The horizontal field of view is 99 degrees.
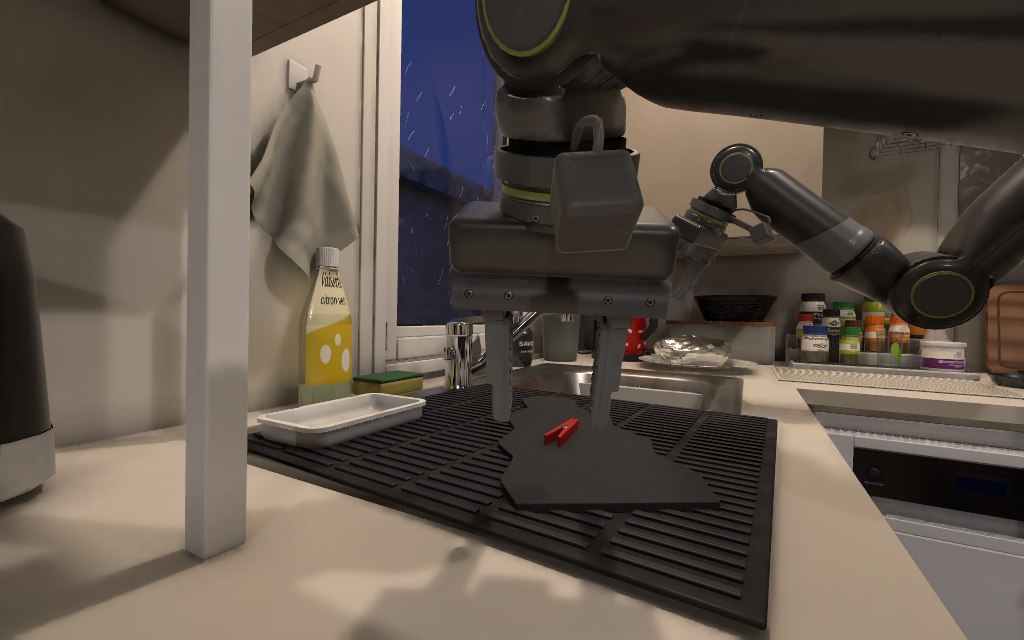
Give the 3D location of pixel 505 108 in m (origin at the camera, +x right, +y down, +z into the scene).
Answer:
(-0.003, -0.089, 0.184)

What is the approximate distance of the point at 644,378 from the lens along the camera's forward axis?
3.258 feet

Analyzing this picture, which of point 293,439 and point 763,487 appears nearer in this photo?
point 763,487

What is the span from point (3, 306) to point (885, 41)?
17.85 inches

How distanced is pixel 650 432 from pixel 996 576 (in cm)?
73.1

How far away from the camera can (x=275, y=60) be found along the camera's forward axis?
1.901 feet

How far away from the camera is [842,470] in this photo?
385mm

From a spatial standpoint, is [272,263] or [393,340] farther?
[393,340]

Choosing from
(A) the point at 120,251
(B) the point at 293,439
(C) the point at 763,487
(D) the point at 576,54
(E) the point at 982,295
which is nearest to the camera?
(D) the point at 576,54

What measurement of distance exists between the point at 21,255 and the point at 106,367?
0.185 meters

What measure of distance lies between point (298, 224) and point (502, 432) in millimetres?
380

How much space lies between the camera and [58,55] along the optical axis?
39.9 cm

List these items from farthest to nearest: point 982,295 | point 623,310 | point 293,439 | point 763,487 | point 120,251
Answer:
point 982,295 > point 120,251 > point 293,439 > point 763,487 > point 623,310

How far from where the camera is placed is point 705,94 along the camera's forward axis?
0.149m

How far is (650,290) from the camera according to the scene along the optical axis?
8.45 inches

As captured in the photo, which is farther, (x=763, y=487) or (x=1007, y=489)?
(x=1007, y=489)

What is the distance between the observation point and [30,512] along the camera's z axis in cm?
27.8

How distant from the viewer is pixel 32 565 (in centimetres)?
22.1

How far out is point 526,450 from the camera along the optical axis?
1.236ft

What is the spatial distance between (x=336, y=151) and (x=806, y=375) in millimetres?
1083

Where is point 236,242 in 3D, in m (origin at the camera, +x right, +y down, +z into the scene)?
(-0.150, -0.042, 0.237)

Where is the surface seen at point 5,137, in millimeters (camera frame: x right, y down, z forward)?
(-433, -156, 372)

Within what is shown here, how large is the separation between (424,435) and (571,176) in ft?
1.200
